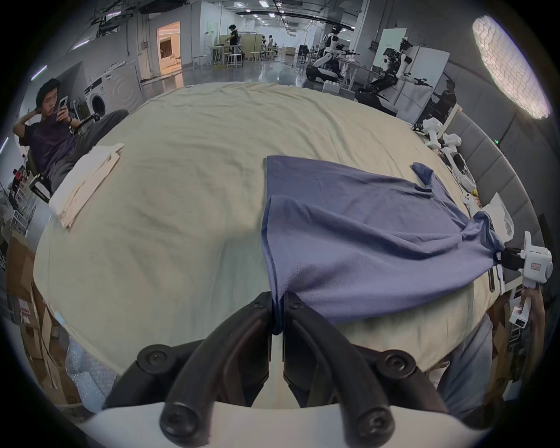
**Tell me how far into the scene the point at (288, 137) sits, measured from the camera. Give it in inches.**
14.5 inches.

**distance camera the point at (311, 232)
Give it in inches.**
8.5 inches.

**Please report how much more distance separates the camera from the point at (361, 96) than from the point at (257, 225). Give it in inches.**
62.0 inches.

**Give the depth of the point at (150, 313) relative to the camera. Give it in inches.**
5.8 inches.

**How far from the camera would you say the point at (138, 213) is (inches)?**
8.4 inches.

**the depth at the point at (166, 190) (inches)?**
9.7 inches.

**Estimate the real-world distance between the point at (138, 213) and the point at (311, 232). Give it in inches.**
11.2 inches.

